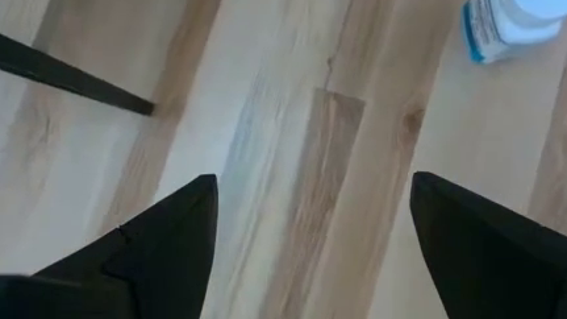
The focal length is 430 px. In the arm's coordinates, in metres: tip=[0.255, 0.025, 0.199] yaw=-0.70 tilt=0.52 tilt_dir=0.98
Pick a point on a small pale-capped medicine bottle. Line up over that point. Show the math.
Small pale-capped medicine bottle: pixel (515, 13)
Spot straight below the gripper: (307, 193)
Error right in the image ≈ 0.121 m
Error up in the image ≈ 0.101 m
Image right, in the arm's axes = (cos(yaw), sin(yaw)) = (cos(-0.70), sin(-0.70)) = (0.765, -0.644)
Image up, in the arm's axes = (-sin(yaw), cos(yaw)) = (0.644, 0.765)
Move = error right × image right + error up × image up = 0.121 × (0.765, -0.644) + 0.101 × (0.644, 0.765) = (0.158, -0.001) m
New position = tip + move = (0.255, 0.025) + (0.158, -0.001) = (0.413, 0.024) m
Length of the move = √(0.158² + (-0.001)²) = 0.158 m
Lined up already (within 0.02 m)? 0.158 ≥ 0.02, so no
